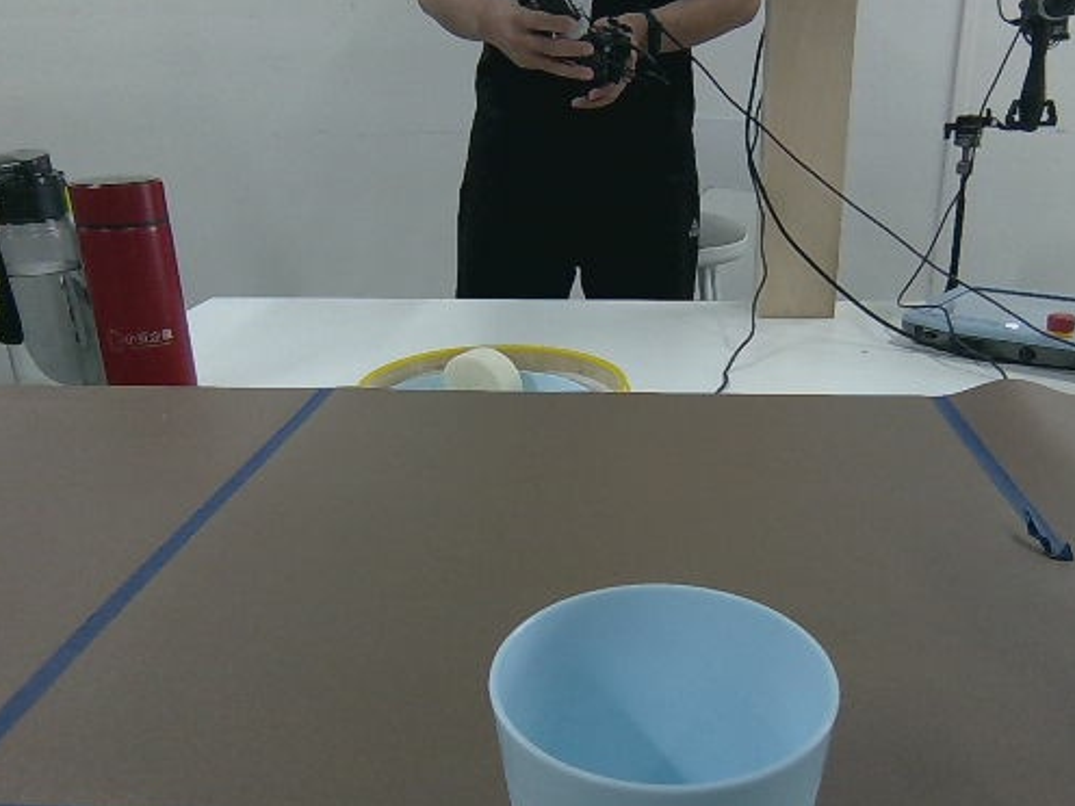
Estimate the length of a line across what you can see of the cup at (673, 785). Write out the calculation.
Physical size: about 6.6 cm
Endpoints: (508, 785), (818, 785)
Size in pixels = 818 - 508 = 310 px
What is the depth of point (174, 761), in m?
0.330
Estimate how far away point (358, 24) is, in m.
2.331
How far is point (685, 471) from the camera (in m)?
0.544
